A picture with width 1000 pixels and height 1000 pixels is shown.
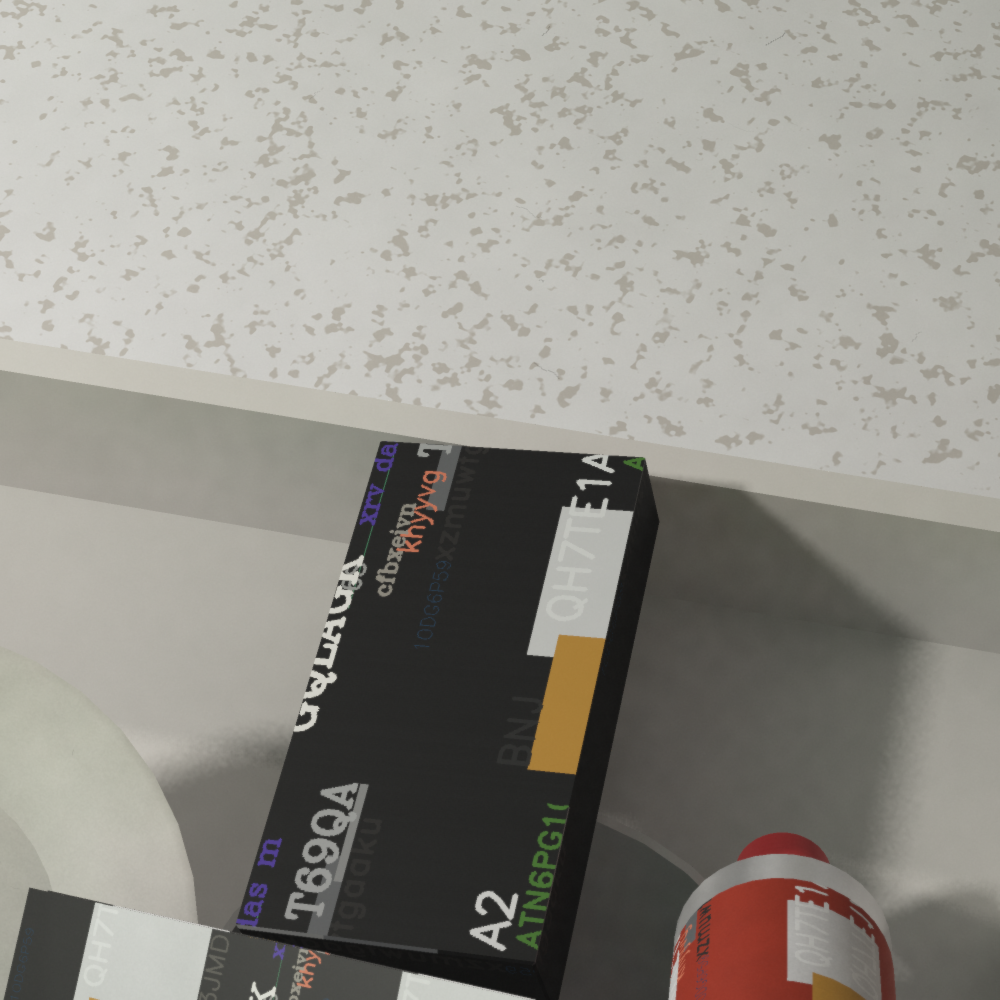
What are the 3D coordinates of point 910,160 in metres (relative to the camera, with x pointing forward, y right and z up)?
(0.968, 0.174, 0.144)

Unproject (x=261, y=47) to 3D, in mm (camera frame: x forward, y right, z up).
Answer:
(1012, -106, 201)

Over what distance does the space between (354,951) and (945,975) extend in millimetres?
206

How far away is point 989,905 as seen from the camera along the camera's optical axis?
2.494 ft

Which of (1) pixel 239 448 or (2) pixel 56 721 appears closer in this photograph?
(2) pixel 56 721

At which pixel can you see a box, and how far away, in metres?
(460, 716), 0.696 metres

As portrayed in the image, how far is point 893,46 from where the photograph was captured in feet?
3.31

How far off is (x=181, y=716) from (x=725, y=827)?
0.638 ft

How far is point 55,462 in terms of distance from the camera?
2.775 feet

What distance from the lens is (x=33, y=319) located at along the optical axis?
0.92 m

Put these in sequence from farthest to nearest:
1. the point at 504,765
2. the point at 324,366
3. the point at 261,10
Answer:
the point at 261,10
the point at 324,366
the point at 504,765

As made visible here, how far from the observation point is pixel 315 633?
2.708ft

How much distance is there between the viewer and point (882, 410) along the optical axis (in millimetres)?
888

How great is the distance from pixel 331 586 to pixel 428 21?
308 millimetres

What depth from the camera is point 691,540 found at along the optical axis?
802mm

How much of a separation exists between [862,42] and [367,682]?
44.6 centimetres

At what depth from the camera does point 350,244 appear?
0.94 metres

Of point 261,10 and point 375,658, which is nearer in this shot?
point 375,658
